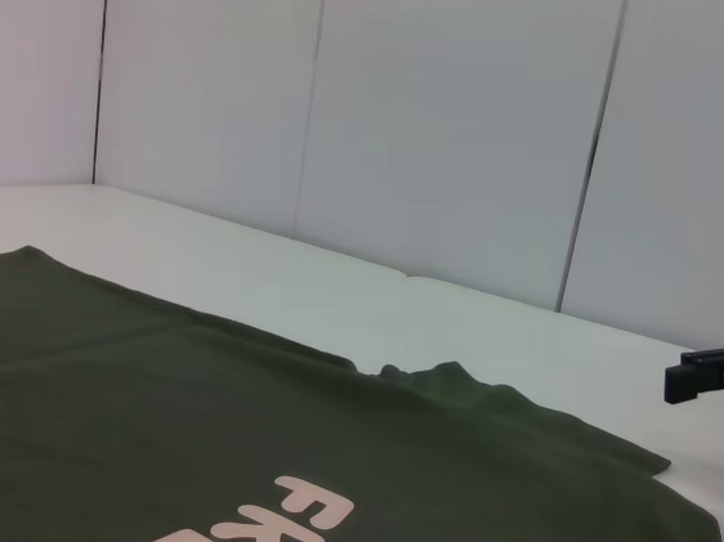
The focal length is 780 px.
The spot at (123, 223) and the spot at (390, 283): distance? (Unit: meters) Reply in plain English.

The distance from the spot at (123, 223) to the spot at (390, 283) is 0.351 meters.

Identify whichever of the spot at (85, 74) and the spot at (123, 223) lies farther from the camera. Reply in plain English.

In terms of distance to the camera, between the spot at (85, 74) and the spot at (123, 223) the larger belongs to the spot at (85, 74).

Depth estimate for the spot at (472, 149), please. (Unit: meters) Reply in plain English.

Along the camera's viewing axis, the spot at (472, 149) is 0.914 meters out.

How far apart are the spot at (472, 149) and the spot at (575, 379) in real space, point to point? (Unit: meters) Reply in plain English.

As the crow flies, the spot at (472, 149) to the spot at (575, 379) is 0.343 meters.

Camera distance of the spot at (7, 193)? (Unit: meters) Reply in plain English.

The camera sees the spot at (7, 193) at a depth of 1.049 meters.

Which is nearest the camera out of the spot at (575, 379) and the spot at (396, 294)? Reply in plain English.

Of the spot at (575, 379) and the spot at (396, 294), the shallower in depth is the spot at (575, 379).

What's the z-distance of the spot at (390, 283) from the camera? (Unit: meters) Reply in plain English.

Relative to the camera, the spot at (390, 283) sits at a depth of 0.898 meters.

